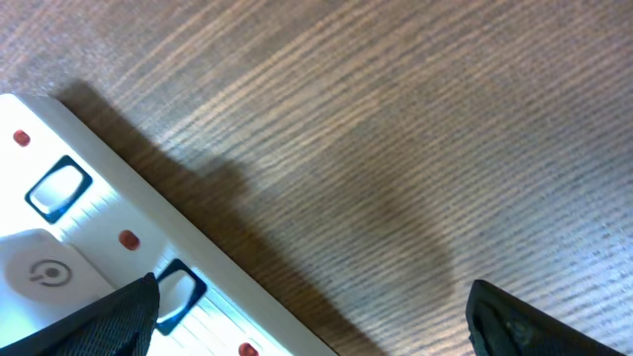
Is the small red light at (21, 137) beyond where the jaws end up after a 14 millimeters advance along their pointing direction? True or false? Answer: true
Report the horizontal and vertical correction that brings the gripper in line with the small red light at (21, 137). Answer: 102 millimeters left, 38 millimeters up
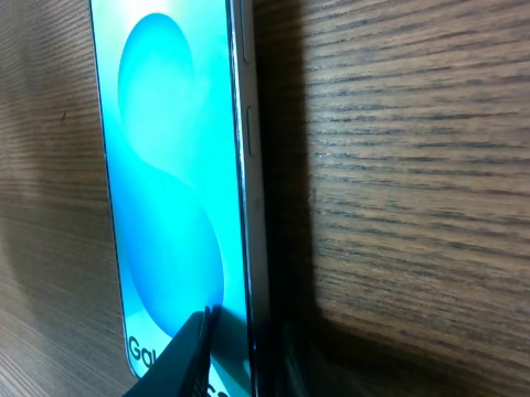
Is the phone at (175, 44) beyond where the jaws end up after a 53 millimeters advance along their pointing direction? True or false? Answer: false
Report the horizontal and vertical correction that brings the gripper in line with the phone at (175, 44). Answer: 18 millimeters left, 69 millimeters up
